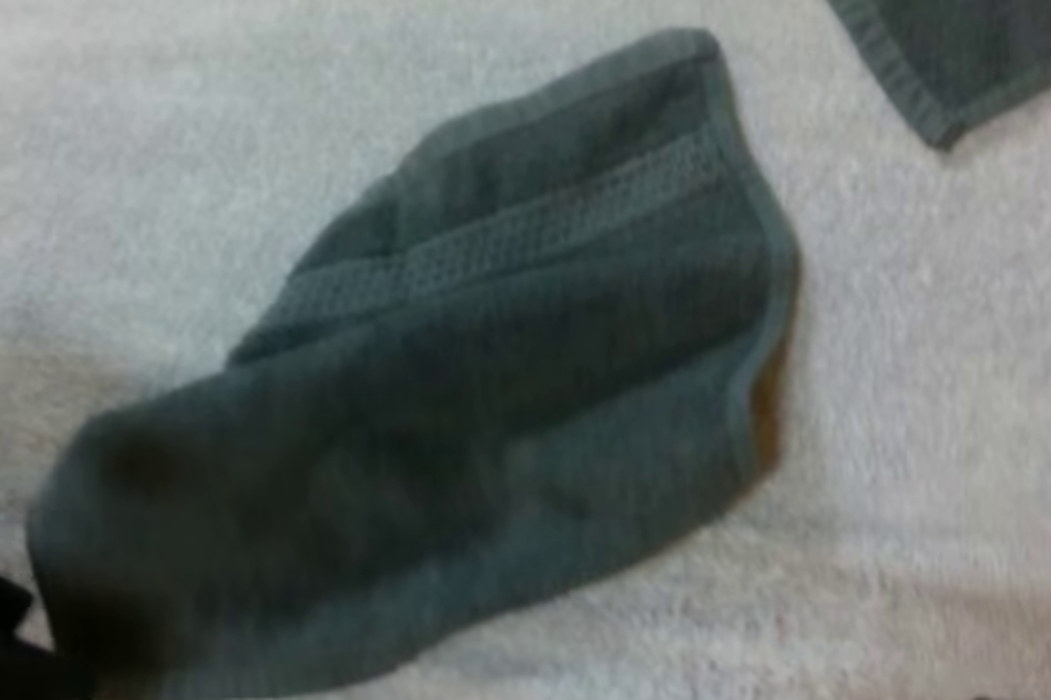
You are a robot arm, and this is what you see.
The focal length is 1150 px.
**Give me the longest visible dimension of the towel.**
I make the towel about 329 millimetres.

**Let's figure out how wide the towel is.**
Probably around 170 millimetres.

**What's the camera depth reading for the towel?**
The depth is 431 millimetres.

